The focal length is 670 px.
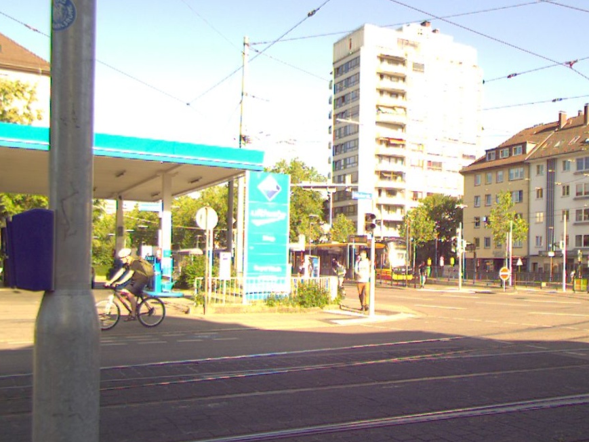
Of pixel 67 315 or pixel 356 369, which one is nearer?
pixel 356 369

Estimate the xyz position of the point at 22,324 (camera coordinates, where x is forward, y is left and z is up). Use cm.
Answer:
(1468, 572, -213)

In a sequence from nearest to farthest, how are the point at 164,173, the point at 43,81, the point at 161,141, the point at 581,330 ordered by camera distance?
the point at 43,81
the point at 581,330
the point at 161,141
the point at 164,173

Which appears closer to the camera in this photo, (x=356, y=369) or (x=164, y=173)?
(x=356, y=369)

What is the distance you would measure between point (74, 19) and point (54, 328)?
13502mm

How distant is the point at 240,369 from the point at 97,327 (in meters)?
7.18

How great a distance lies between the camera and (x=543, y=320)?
1517 cm

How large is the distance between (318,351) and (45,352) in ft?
13.3

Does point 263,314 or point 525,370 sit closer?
point 525,370

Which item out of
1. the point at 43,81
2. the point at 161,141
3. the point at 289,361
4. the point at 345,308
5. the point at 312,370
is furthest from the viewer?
the point at 161,141

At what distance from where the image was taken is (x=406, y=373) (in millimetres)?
7955

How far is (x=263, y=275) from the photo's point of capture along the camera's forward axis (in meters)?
19.9

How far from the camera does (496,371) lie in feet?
26.2

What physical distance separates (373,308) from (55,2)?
59.9ft

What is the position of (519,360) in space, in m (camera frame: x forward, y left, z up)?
(8.85, -3.09, -1.85)

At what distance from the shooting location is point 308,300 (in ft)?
64.5

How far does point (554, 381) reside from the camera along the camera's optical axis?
7.38 m

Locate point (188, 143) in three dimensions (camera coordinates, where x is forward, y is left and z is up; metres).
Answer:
(23.51, 3.58, 2.52)

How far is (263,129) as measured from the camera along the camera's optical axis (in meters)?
31.2

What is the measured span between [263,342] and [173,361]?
254cm

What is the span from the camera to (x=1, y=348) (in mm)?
10994

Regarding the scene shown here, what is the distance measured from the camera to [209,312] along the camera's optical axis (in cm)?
1722

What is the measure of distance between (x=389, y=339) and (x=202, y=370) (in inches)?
170
